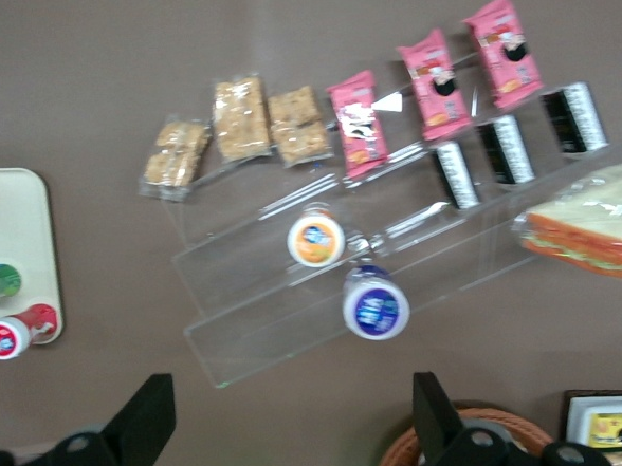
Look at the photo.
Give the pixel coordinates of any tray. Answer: (x=18, y=226)
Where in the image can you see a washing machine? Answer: Not found
